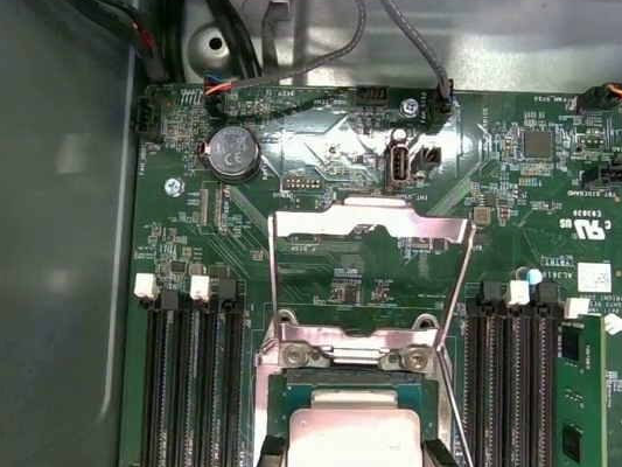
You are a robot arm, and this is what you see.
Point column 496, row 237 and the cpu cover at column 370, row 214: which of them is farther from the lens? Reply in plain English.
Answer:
Point column 496, row 237, it's more distant.
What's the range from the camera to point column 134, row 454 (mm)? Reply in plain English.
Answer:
Depth: 175 mm.
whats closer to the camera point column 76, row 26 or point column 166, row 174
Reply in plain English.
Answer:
It looks like point column 76, row 26 is nearer.
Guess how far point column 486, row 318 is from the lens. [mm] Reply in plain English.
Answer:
Roughly 175 mm.
